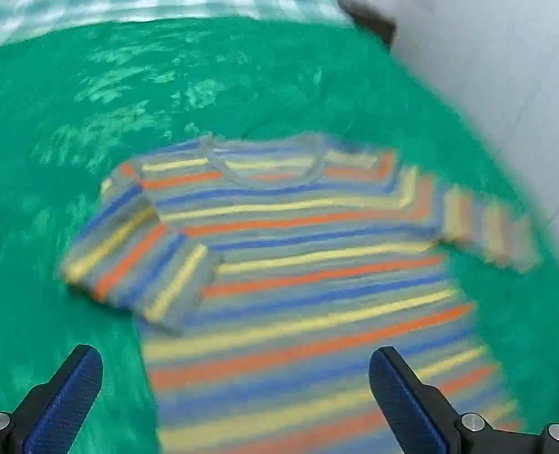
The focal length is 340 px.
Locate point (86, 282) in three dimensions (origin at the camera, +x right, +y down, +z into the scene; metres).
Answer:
(-0.171, 0.048, 0.268)

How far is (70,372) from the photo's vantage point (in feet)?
0.26

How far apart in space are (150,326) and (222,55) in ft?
2.11

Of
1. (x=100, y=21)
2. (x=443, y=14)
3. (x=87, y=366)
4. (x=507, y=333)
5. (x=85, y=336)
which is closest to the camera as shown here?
(x=87, y=366)

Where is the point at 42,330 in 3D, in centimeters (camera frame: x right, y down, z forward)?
(-21.7, 9.4, 25.2)

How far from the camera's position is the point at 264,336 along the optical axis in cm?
30.4

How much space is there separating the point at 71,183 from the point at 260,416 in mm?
350

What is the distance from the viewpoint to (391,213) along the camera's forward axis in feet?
1.50

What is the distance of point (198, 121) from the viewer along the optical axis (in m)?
0.51

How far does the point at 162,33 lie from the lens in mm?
777

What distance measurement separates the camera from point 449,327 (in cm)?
35.6

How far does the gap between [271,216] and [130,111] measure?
30.1cm

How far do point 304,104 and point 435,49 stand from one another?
4.845ft

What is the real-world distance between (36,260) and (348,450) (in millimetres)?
360

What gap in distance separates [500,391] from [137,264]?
1.429 feet

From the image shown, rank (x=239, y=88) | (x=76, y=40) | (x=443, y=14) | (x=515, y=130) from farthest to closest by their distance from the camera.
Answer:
(x=443, y=14)
(x=515, y=130)
(x=76, y=40)
(x=239, y=88)

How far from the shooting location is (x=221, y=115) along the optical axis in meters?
0.53

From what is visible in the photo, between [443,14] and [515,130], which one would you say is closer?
[515,130]

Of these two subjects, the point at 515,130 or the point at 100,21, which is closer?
the point at 100,21

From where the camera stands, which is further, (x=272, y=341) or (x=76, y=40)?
(x=76, y=40)

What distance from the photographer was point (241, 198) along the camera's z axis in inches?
16.29

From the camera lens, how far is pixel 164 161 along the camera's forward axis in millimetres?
428

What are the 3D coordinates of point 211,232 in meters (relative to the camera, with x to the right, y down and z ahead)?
(-0.074, 0.006, 0.371)
